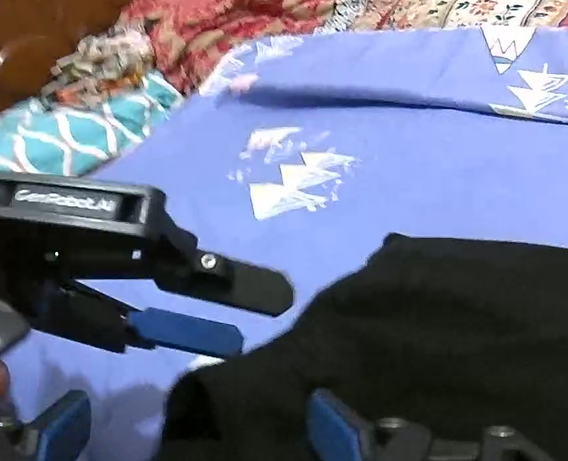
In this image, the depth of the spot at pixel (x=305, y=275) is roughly 35 centimetres.
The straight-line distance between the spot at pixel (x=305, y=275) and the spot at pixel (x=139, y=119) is 64 centimetres.
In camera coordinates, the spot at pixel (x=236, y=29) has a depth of 92 centimetres.
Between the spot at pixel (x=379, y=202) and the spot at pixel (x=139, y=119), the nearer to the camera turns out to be the spot at pixel (x=379, y=202).
